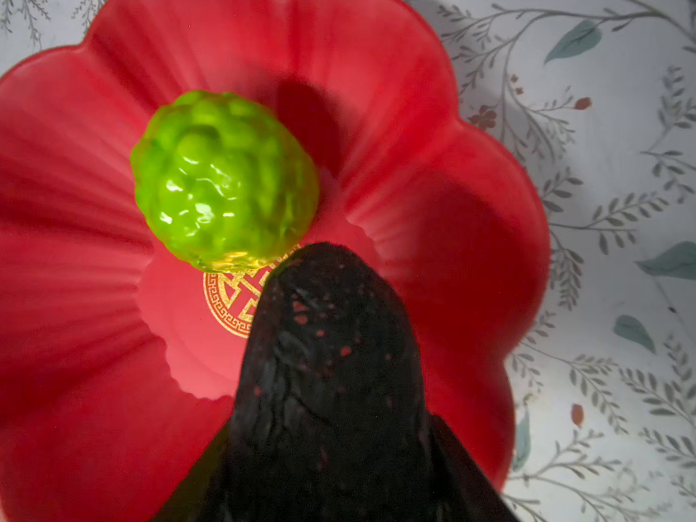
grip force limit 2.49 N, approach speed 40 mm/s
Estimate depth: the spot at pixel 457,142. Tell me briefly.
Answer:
Somewhere near 0.13 meters.
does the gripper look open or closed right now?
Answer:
It looks closed, with no visible gap at the black tip.
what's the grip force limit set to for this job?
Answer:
2.49 N
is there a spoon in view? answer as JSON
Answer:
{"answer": "no"}
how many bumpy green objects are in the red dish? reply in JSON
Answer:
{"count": 1}
